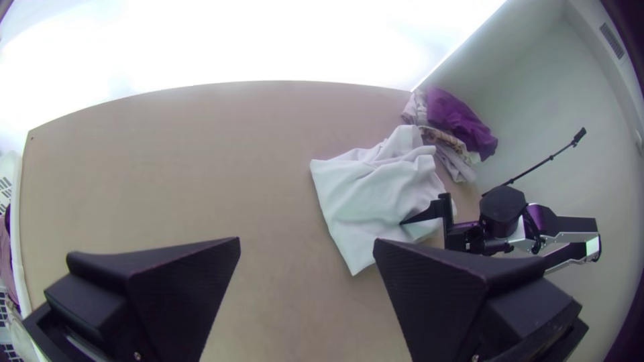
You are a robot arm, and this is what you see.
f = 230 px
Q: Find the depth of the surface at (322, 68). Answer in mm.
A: ~758 mm
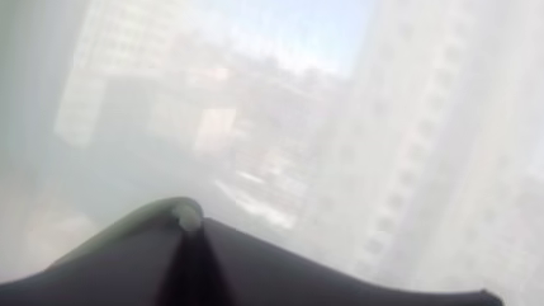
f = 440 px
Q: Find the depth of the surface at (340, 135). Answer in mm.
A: ~586 mm
